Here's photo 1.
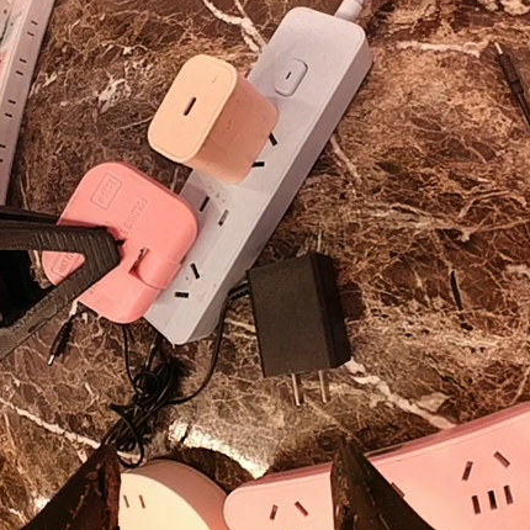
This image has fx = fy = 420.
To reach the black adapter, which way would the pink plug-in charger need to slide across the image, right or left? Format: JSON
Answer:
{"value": "right"}
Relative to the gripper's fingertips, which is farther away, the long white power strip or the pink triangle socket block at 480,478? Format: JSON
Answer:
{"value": "long white power strip"}
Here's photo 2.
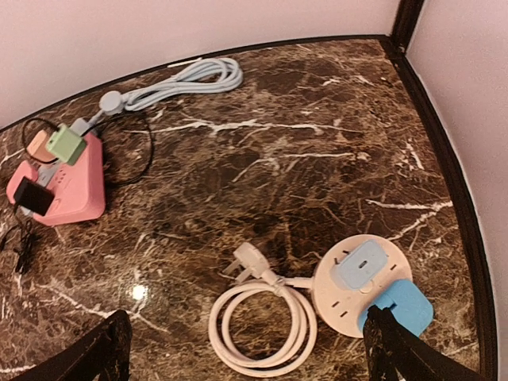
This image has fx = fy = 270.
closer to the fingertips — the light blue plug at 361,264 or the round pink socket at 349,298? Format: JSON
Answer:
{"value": "light blue plug"}
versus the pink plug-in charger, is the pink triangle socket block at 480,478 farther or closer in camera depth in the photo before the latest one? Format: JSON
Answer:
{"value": "closer"}
